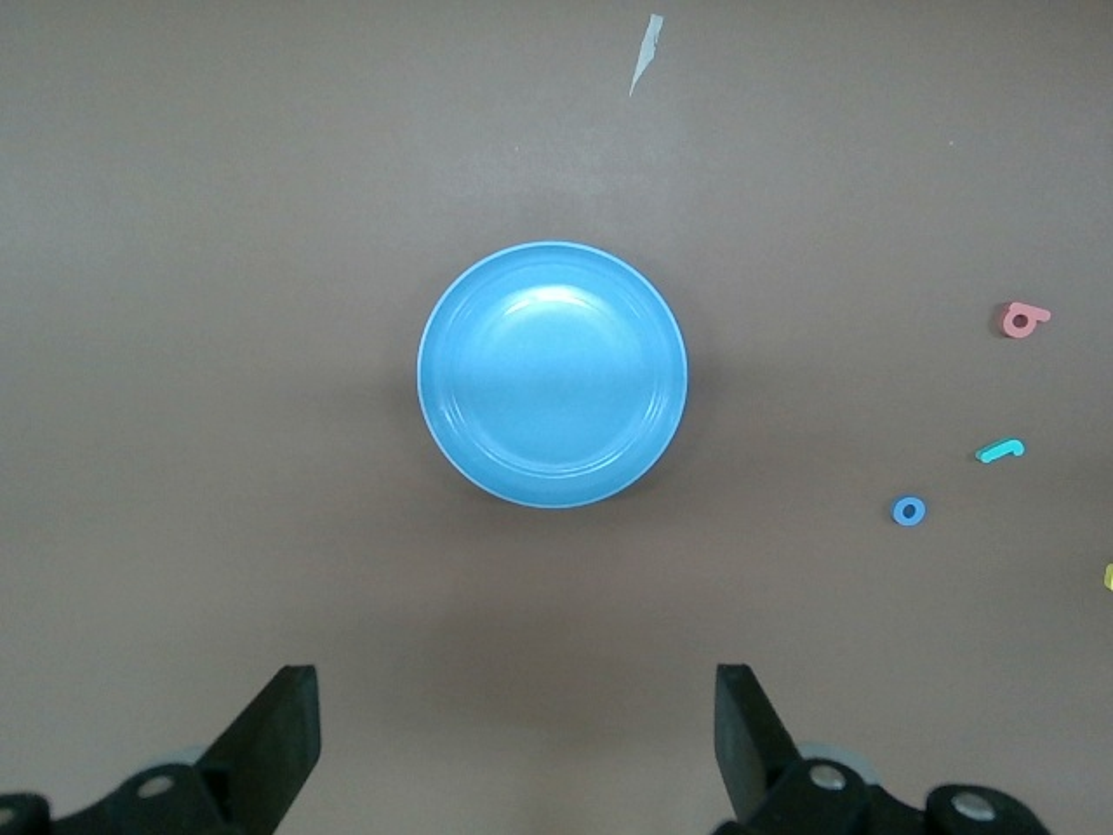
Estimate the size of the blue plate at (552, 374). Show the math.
Actual span ≈ 19.9 cm
Edges: (416, 375), (687, 375)
Span in pixels = 687 - 416 = 271 px
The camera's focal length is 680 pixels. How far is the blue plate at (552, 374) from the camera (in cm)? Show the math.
Distance = focal length × actual span / span in pixels = 680 × 19.9 / 271 = 49.9 cm
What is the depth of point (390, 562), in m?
0.556
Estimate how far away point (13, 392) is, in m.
0.527
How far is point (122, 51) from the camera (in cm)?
47.1
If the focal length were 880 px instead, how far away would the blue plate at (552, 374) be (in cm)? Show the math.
Distance = focal length × actual span / span in pixels = 880 × 19.9 / 271 = 64.6 cm
